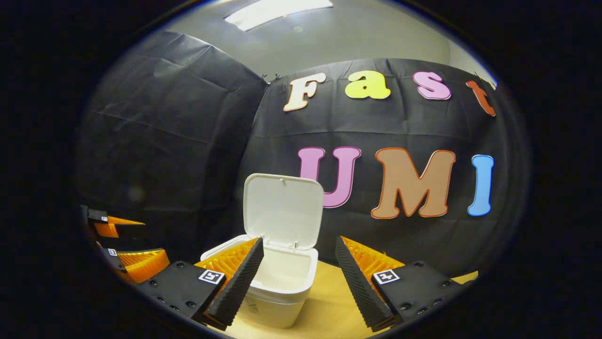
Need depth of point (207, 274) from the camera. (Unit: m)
0.07m, roughly.

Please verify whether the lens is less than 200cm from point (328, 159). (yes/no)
Yes

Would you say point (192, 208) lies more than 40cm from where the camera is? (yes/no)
Yes

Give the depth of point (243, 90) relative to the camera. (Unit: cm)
It's roughly 92cm from the lens.

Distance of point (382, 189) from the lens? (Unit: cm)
Its depth is about 56cm.

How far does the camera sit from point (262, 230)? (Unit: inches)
Roughly 16in from the viewpoint.

